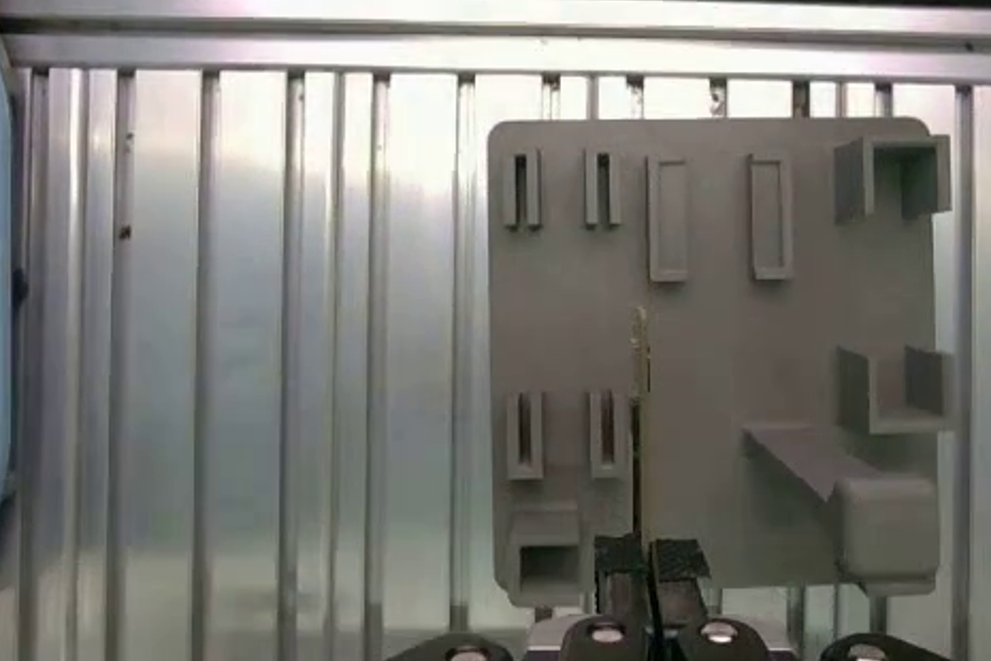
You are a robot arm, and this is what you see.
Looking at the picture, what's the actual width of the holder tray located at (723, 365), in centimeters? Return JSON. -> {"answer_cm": 20.1}
